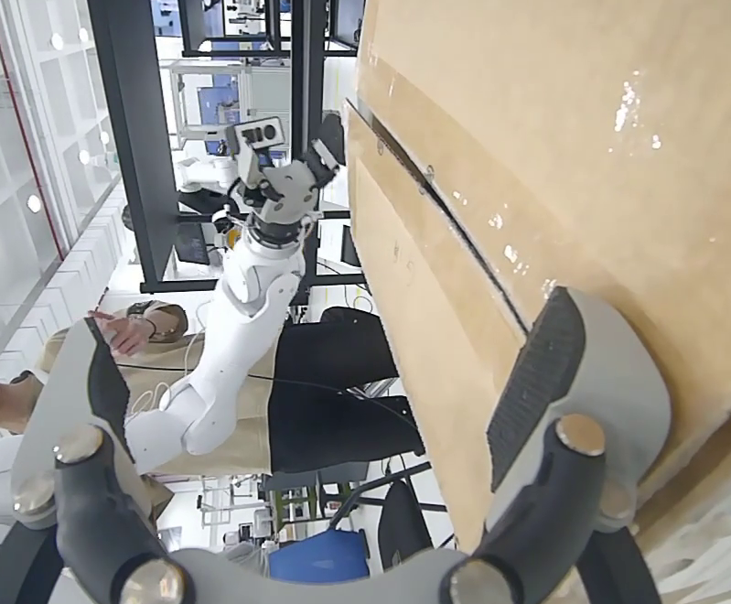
Measure the lid at 634,112 to pixel 396,81, straight line. (Unit: mm)
=> That's roughly 159 mm.
depth from camera for the lid at 634,112
(Unit: mm)
=> Estimated at 86 mm.
Please tell me the depth of pixel 467,179 as seen from the camera. (Unit: mm)
=> Its depth is about 157 mm.
Compute the depth of pixel 542,386 in camera coordinates. (Unit: mm)
=> 88 mm.
Which would the camera see as farther away: pixel 396,81 or pixel 657,497?
=> Pixel 396,81 sits farther back.
Where along the depth axis is pixel 649,377, counting from the camera, in mm?
=> Maybe 82 mm.
closer to camera: pixel 442,156 or pixel 422,378?
=> I'd say pixel 442,156.
